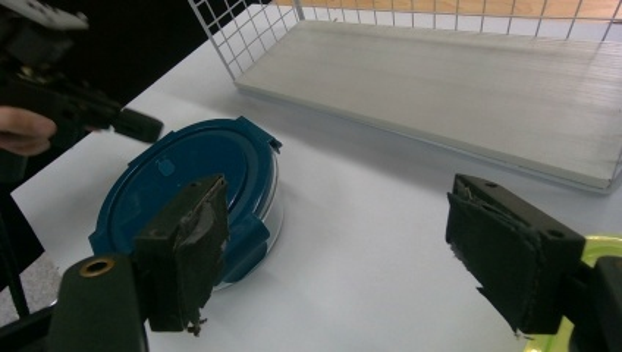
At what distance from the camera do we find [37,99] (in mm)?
248

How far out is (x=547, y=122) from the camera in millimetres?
246

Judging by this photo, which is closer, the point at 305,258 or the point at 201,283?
the point at 201,283

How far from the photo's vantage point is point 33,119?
247 millimetres

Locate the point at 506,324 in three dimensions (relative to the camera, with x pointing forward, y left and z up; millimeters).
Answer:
(188, -118, -88)

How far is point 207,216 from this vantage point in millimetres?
86

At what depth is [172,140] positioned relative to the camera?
0.28 m

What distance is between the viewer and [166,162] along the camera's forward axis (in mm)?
264

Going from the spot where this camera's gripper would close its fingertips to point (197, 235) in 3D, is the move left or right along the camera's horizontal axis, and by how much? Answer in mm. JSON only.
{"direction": "left", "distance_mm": 37}

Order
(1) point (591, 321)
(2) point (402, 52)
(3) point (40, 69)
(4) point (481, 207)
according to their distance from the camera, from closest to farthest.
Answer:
(1) point (591, 321), (4) point (481, 207), (3) point (40, 69), (2) point (402, 52)

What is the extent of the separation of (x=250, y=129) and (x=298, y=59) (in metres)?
0.19

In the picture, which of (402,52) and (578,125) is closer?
(578,125)

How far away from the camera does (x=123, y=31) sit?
88.7 cm

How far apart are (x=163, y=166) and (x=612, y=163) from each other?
1.074 ft

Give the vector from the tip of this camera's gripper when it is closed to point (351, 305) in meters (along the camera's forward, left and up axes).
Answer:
(0.109, -0.020, -0.082)

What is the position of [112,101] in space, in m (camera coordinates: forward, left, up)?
(0.302, 0.188, 0.072)

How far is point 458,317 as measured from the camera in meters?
0.20

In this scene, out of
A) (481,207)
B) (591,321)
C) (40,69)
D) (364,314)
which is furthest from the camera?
(40,69)

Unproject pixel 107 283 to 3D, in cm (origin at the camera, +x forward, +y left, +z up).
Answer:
(6.0, 3.8, -2.0)

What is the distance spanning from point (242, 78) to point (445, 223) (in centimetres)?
30.7

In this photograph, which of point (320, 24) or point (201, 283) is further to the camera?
point (320, 24)

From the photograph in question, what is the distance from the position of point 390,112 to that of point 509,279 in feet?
0.80

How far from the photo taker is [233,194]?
222mm

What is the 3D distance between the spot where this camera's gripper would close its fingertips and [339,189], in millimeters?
172

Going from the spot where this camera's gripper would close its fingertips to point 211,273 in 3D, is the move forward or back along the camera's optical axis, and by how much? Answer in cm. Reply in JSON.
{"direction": "back", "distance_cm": 2.7}

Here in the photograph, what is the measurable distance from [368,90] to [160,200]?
0.22 m

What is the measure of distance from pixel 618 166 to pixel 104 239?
1.171 feet
